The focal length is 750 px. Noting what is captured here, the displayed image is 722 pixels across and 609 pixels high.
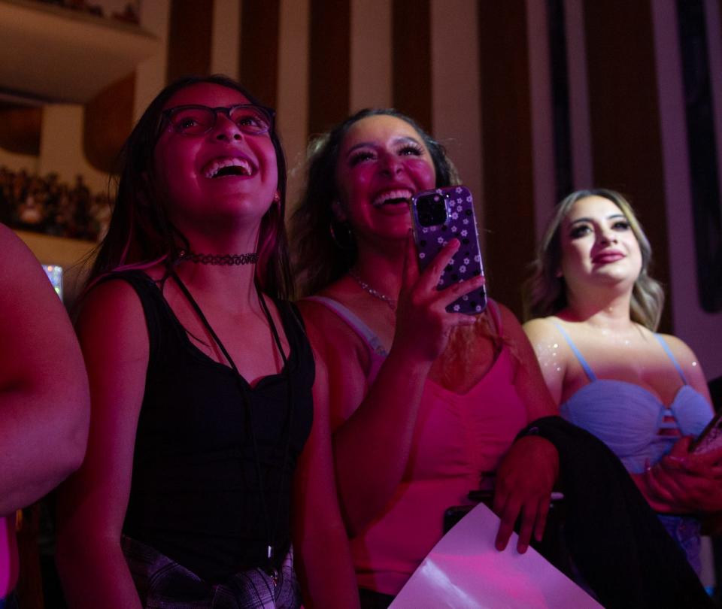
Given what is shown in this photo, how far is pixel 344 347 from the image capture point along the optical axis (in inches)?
36.9

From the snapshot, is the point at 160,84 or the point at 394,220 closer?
the point at 394,220

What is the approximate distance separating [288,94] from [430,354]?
2.58 metres

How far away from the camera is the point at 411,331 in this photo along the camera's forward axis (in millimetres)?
766

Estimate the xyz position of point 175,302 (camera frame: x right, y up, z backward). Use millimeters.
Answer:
(-174, 2, -707)

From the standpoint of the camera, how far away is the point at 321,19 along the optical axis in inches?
123

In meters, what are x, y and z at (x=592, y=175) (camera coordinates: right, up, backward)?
(0.76, 0.43, -2.48)

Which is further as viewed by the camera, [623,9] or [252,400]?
[623,9]

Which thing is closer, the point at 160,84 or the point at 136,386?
the point at 136,386

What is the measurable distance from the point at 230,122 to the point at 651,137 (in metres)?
1.83

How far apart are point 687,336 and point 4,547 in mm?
1991

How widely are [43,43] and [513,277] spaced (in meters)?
2.04

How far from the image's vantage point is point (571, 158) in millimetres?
2578

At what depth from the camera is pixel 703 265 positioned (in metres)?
2.14

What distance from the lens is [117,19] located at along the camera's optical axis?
3.23 meters

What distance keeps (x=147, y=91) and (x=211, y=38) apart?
357 mm

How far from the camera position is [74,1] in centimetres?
307

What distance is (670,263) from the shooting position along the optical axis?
2186mm

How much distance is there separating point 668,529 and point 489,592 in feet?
2.07

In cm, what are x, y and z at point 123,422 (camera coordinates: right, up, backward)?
(-19, -9, -61)

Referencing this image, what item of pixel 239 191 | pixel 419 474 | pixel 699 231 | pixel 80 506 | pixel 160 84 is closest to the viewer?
pixel 80 506

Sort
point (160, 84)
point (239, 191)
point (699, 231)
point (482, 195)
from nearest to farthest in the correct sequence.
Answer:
point (239, 191) < point (699, 231) < point (482, 195) < point (160, 84)

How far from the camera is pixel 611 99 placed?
95.4 inches
